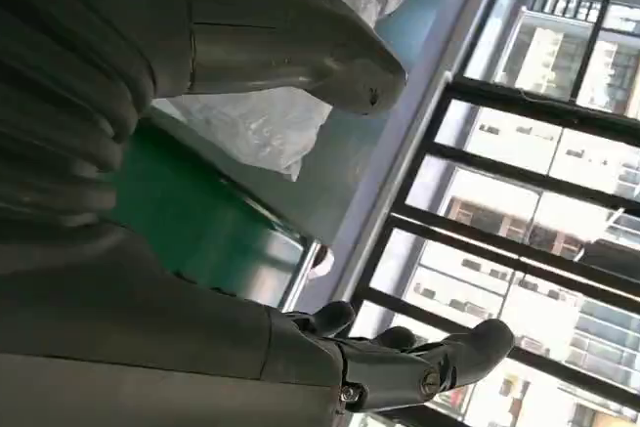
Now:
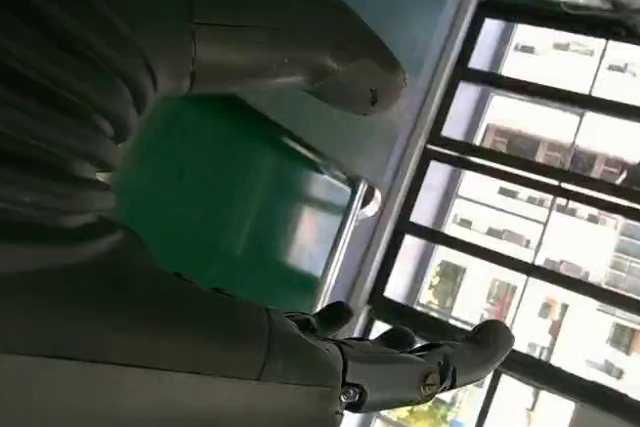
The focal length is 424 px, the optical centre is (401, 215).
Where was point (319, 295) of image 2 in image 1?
hidden
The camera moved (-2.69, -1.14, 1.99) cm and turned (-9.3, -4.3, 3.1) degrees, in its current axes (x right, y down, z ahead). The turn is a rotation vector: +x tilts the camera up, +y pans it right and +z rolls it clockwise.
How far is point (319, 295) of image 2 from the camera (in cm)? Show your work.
Match in image 1: hidden, so can't triangulate
Depth by eye ≈ 84.5 cm
